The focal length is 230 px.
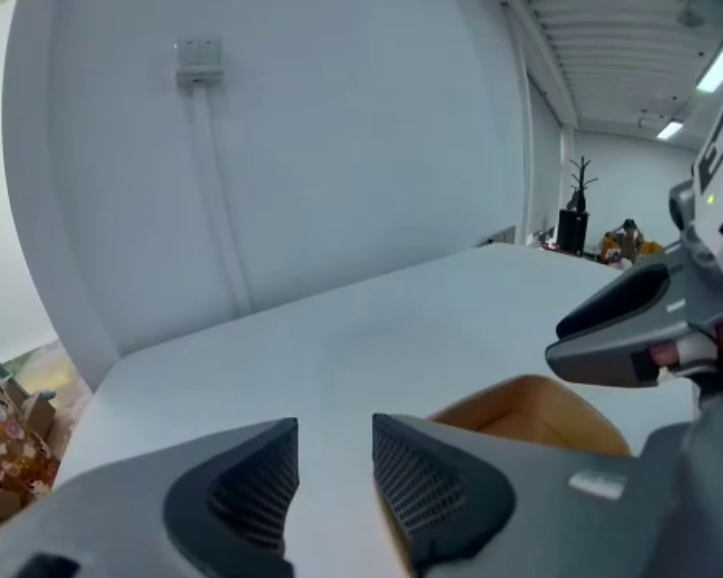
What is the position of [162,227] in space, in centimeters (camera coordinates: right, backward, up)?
(-34.4, -32.1, 11.6)

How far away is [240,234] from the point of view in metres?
0.418

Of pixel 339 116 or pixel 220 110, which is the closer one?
pixel 220 110

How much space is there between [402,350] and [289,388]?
159mm

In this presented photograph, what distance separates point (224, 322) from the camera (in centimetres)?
43.1

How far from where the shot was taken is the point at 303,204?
487mm

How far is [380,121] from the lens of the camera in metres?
0.559

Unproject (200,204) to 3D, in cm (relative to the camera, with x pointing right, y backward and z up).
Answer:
(-28.8, -35.5, 16.1)

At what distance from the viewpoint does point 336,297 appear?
475mm

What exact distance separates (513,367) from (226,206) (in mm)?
533

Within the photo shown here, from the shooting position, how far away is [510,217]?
1.359 metres

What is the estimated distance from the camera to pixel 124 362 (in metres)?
0.279

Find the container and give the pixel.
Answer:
(541, 407)

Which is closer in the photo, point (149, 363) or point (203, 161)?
point (149, 363)

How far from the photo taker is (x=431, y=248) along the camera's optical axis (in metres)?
0.809

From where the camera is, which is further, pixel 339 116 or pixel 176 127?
pixel 339 116

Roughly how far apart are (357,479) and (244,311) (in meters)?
0.401

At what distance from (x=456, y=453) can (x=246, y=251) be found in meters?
0.470
